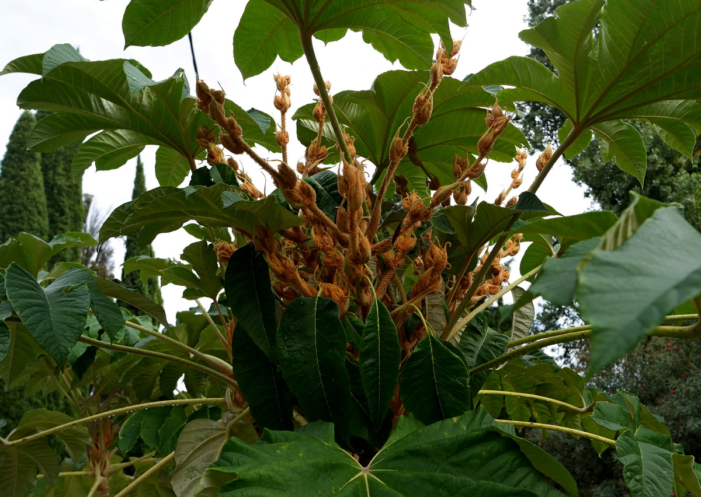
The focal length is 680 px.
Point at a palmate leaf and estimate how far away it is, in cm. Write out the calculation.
Location: (393, 112)
Endpoints: (294, 115), (521, 133)
Span in pixels = sqrt((521 - 294)**2 + (133 - 115)**2) = 228 px
True span ~ 44.8 cm
Depth = focal length * true span / span in pixels = 680 * 44.8 / 228 = 133.6 cm
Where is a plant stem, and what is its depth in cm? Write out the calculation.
Location: (160, 357)
Endpoints: (77, 339), (238, 384)
Span in pixels = sqrt((238 - 77)**2 + (384 - 339)**2) = 167 px
True span ~ 30.6 cm
Depth = focal length * true span / span in pixels = 680 * 30.6 / 167 = 124.6 cm
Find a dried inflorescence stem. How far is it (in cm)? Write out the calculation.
Location: (416, 122)
Endpoints: (365, 233), (453, 41)
Span in pixels = sqrt((453 - 365)**2 + (233 - 41)**2) = 211 px
True span ~ 32.6 cm
Depth = focal length * true span / span in pixels = 680 * 32.6 / 211 = 105.1 cm
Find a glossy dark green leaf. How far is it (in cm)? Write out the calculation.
Location: (196, 210)
Endpoints: (105, 221), (297, 217)
Span in pixels = sqrt((297 - 105)**2 + (221 - 217)**2) = 192 px
True span ~ 29.5 cm
Depth = focal length * true span / span in pixels = 680 * 29.5 / 192 = 104.5 cm
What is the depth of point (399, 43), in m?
1.20
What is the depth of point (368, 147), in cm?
139.4
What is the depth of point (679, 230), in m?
0.63
